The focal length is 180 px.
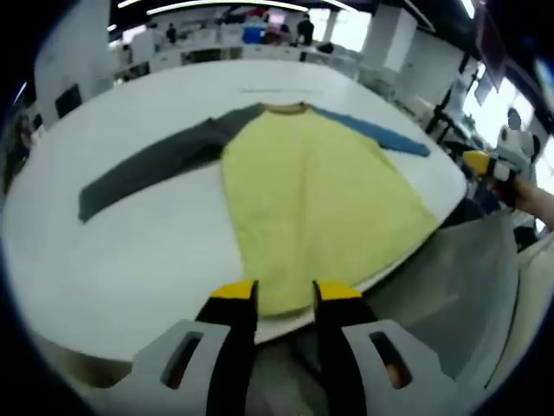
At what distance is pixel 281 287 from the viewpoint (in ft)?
0.576

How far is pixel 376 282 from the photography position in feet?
0.648

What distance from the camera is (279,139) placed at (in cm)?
33.1

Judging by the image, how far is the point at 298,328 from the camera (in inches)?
6.10

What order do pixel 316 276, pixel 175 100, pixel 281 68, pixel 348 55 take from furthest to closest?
pixel 348 55, pixel 281 68, pixel 175 100, pixel 316 276

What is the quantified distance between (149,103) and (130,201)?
1.336 feet

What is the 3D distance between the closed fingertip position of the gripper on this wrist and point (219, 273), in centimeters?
8.9

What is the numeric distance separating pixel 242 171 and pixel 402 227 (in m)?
0.268

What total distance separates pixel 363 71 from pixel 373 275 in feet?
12.207

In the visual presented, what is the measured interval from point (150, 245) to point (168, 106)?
41.3cm

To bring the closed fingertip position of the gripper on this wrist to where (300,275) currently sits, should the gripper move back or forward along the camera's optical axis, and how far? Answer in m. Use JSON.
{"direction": "forward", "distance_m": 0.063}

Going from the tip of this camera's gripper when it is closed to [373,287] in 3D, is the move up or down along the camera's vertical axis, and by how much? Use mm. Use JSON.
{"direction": "down", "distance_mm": 57}

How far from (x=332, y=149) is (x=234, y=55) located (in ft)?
9.148

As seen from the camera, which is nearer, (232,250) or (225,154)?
(232,250)

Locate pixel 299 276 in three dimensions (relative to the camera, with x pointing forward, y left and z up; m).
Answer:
(0.186, -0.017, -0.080)

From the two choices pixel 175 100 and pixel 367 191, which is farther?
pixel 175 100

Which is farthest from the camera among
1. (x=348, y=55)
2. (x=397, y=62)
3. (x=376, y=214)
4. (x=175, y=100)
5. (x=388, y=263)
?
(x=397, y=62)

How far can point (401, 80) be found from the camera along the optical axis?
11.382 ft

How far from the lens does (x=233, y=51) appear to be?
200.0 cm

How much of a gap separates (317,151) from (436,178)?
0.377 metres

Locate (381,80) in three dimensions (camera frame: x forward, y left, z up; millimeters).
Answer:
(2444, -1750, 2199)

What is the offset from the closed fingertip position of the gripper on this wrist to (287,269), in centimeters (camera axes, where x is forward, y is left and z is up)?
(6.5, -0.6, -2.2)

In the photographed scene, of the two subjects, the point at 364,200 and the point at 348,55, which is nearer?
the point at 364,200

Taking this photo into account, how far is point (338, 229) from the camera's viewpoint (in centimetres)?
23.4

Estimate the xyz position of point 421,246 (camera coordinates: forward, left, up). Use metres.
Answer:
(0.242, -0.232, -0.075)

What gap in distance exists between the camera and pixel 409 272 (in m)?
0.209

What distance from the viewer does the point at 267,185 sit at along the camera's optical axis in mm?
258
